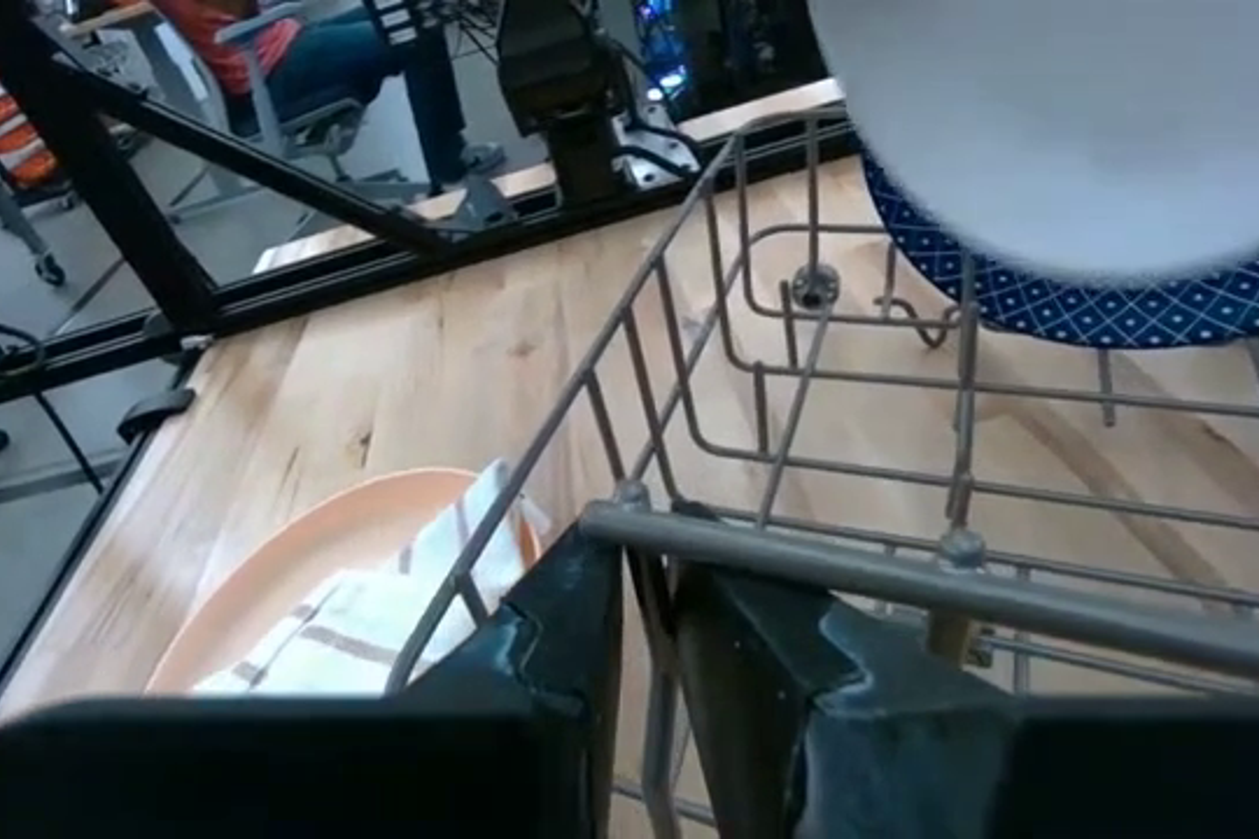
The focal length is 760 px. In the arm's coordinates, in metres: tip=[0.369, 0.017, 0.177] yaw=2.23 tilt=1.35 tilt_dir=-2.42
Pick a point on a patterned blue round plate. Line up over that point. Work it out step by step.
Patterned blue round plate: at (1108, 325)
Where the gripper would land: below the image
Offset right in the image ≈ 0.165 m
Offset up in the image ≈ 0.159 m
Image right, in the arm's axes = (cos(yaw), sin(yaw)) = (cos(2.23), sin(2.23)) = (-0.612, 0.790)
Image up, in the arm's axes = (-sin(yaw), cos(yaw)) = (-0.790, -0.612)
Move = offset right * image right + offset up * image up = 0.165 * (-0.612, 0.790) + 0.159 * (-0.790, -0.612) = (-0.227, 0.033) m
Target = tip + move = (0.369, 0.017) + (-0.227, 0.033) = (0.142, 0.050) m
Distance to move = sqrt((-0.227)^2 + 0.033^2) = 0.229 m
Already lined up (within 0.02 m)? 0.229 >= 0.02, so no
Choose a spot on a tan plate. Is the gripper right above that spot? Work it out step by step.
Tan plate: at (350, 534)
Where the gripper would land: below the image
Offset right in the image ≈ -0.171 m
Offset up in the image ≈ 0.214 m
Image right, in the arm's axes = (cos(yaw), sin(yaw)) = (cos(2.23), sin(2.23)) = (-0.612, 0.790)
Image up, in the arm's axes = (-sin(yaw), cos(yaw)) = (-0.790, -0.612)
Move = offset right * image right + offset up * image up = -0.171 * (-0.612, 0.790) + 0.214 * (-0.790, -0.612) = (-0.064, -0.266) m
Target = tip + move = (0.369, 0.017) + (-0.064, -0.266) = (0.305, -0.249) m
Distance to move = sqrt((-0.064)^2 + (-0.266)^2) = 0.274 m
Lined up (within 0.02 m)? 0.274 >= 0.02, so no
